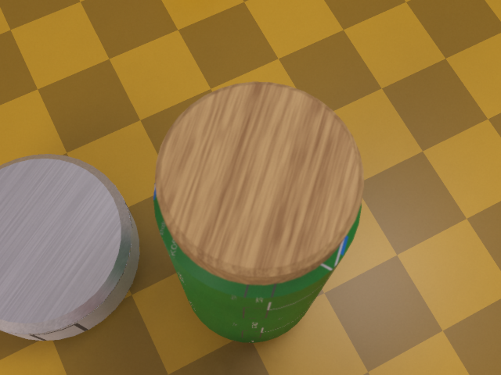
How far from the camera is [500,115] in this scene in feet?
1.165

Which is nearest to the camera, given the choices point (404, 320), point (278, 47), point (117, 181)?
point (404, 320)

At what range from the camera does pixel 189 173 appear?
0.182 metres

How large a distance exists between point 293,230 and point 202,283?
3.5cm

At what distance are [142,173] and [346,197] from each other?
0.591 feet

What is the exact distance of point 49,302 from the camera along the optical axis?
0.922 feet

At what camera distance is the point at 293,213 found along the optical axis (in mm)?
178

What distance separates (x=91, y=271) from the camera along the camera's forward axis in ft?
0.939

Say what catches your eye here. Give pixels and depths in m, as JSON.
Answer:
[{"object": "jar", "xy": [257, 205], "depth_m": 0.179}]

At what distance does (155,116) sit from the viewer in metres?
0.351

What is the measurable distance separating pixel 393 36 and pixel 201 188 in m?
0.231

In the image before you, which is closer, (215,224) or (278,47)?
(215,224)

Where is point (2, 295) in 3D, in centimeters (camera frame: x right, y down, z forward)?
(-10.8, 4.7, 28.2)

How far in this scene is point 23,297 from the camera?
0.282m

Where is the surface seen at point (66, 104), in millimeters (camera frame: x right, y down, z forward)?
(-101, -46, 352)

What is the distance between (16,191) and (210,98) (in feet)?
0.484

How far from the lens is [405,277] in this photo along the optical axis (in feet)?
1.062

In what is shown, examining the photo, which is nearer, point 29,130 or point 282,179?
point 282,179
